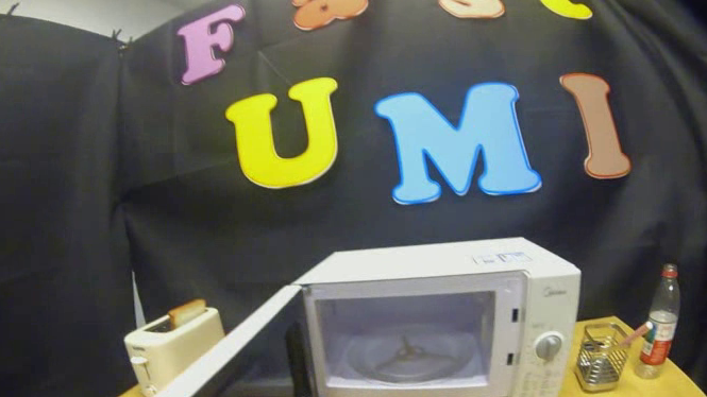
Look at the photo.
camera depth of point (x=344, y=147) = 85.5cm
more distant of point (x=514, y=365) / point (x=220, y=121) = point (x=220, y=121)
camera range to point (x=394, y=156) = 82.8cm
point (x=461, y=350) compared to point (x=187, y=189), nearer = point (x=461, y=350)
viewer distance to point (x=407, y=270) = 48.0cm
